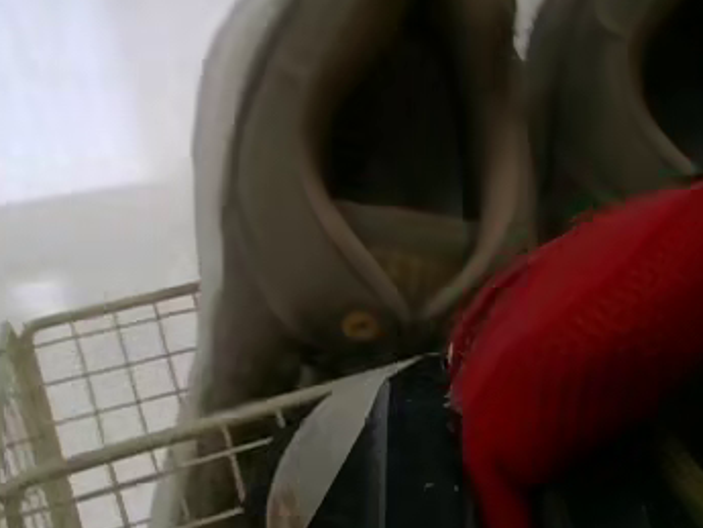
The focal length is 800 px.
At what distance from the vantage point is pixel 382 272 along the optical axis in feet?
0.60

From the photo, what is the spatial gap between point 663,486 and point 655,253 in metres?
0.02

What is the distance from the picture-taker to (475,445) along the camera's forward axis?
0.213ft

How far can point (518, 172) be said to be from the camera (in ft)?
0.65

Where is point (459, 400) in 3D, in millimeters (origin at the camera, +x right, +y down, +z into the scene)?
(9, 12, 67)

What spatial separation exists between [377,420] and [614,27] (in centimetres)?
18.8

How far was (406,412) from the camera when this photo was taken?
0.07m

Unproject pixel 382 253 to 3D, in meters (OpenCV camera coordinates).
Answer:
(0.007, -0.002, 0.187)

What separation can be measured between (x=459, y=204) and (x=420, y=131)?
0.02 metres

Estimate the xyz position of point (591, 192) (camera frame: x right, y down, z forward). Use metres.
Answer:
(0.072, -0.021, 0.238)

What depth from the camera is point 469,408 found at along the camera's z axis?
0.214 feet

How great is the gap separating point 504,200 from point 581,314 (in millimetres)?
137

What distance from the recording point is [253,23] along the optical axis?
0.21 meters

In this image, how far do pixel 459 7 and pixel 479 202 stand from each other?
46 mm

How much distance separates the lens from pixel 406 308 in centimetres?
18.4

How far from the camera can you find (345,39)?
18.5 centimetres

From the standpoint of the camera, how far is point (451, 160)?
0.20 meters
